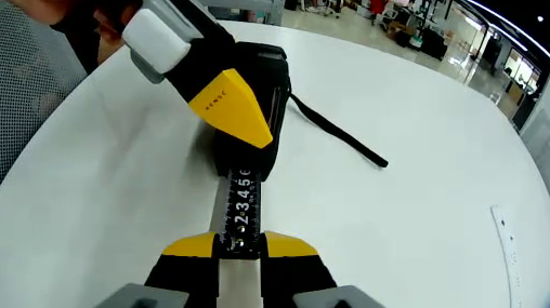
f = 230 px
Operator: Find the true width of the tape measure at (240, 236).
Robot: 0.020 metres
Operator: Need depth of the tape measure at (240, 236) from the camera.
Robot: 0.114 metres
